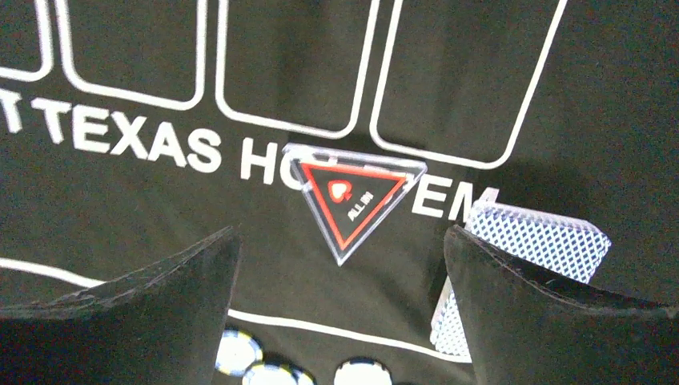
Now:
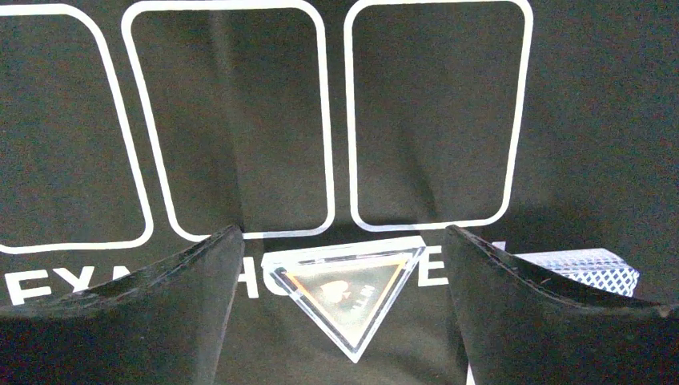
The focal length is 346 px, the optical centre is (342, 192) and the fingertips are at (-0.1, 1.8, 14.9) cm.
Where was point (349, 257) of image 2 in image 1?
[358, 162]
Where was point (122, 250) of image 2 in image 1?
[170, 110]
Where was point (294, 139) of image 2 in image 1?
[338, 45]
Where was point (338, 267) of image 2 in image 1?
[347, 170]
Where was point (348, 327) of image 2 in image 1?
[342, 229]
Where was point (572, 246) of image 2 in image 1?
[560, 210]
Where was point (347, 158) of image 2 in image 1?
[378, 74]
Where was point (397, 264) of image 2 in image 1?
[398, 180]
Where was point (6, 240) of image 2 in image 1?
[83, 73]
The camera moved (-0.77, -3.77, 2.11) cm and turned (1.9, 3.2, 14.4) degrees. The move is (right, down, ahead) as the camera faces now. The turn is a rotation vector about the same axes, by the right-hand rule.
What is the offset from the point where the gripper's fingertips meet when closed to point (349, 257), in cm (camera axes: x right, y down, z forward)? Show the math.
Match in image 1: (358, 162)
Lens distortion: small
With the camera's turn undone = (358, 162) rotated by (-1.9, -3.2, -14.4) degrees = (332, 173)
Parallax in y = 173 − 257 = -84 px
Pixels from centre = 173 − 192 = -19 px
Depth = (focal length × move down − pixels from centre × move ahead) / parallax = (346 × (-3.77) − (-19) × 2.11) / (-84) = (-1304.42 − (-40.09)) / (-84) = -1264.33 / (-84) = 15.1 cm
Right of the camera = (x − centre x) × depth / focal length = (349 − 342) × 15.1 / 346 = 0.3 cm
Down from the camera = (y − centre y) × depth / focal length = (257 − 192) × 15.1 / 346 = 2.8 cm
Offset = (right, down, depth) − fingertips = (0.3, 2.8, 15.1) − (-0.1, 1.8, 14.9) = (0.4, 1.0, 0.2) cm
Would the fingertips close on that exact spot? yes
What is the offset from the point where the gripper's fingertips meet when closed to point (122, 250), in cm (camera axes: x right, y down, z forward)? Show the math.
Match in image 1: (170, 110)
Lens distortion: small
With the camera's turn undone = (170, 110) rotated by (-1.9, -3.2, -14.4) degrees = (132, 168)
Parallax in y = 168 − 250 = -82 px
Pixels from centre = 168 − 192 = -24 px
Depth = (focal length × move down − pixels from centre × move ahead) / parallax = (346 × (-3.77) − (-24) × 2.11) / (-82) = (-1304.42 − (-50.64)) / (-82) = -1253.78 / (-82) = 15.3 cm
Right of the camera = (x − centre x) × depth / focal length = (122 − 342) × 15.3 / 346 = -9.7 cm
Down from the camera = (y − centre y) × depth / focal length = (250 − 192) × 15.3 / 346 = 2.6 cm
Offset = (right, down, depth) − fingertips = (-9.7, 2.6, 15.3) − (-0.1, 1.8, 14.9) = (-9.6, 0.8, 0.4) cm
Would the fingertips close on that exact spot? no
